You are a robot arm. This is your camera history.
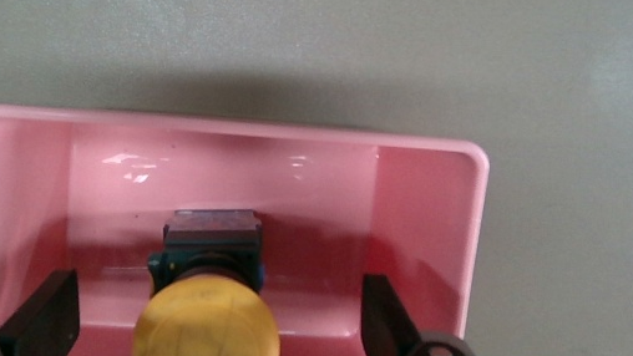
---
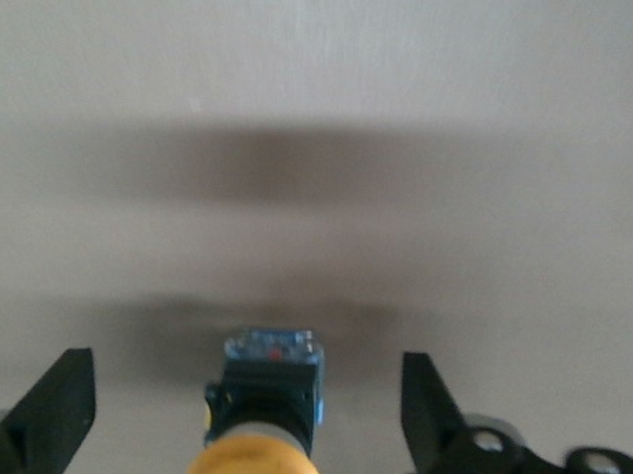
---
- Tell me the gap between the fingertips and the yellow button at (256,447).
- Estimated at 28 mm.
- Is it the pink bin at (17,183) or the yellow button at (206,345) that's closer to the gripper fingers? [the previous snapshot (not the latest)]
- The closer one is the yellow button.
